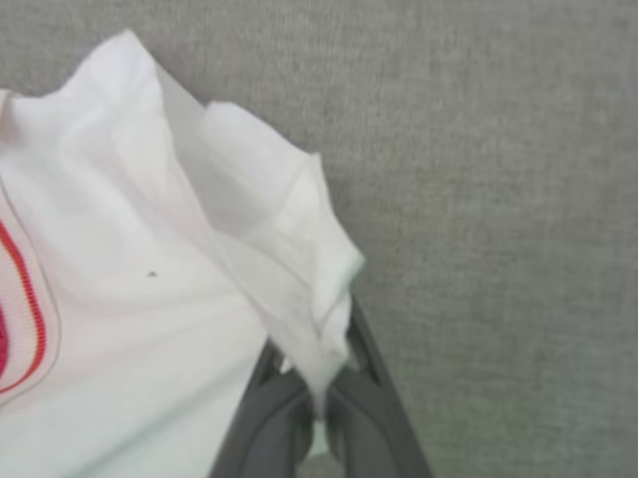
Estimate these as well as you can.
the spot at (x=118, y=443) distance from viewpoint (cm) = 12
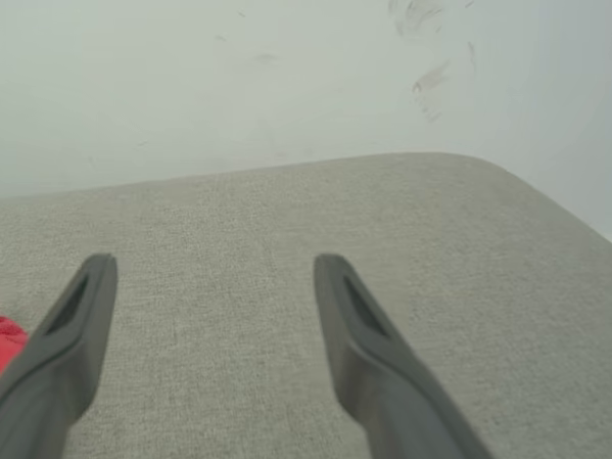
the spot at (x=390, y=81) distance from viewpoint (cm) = 65
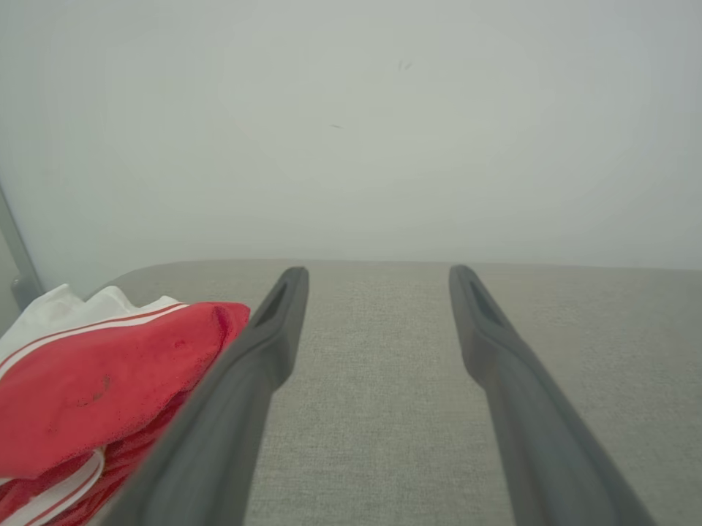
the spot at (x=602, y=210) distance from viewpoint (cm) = 59
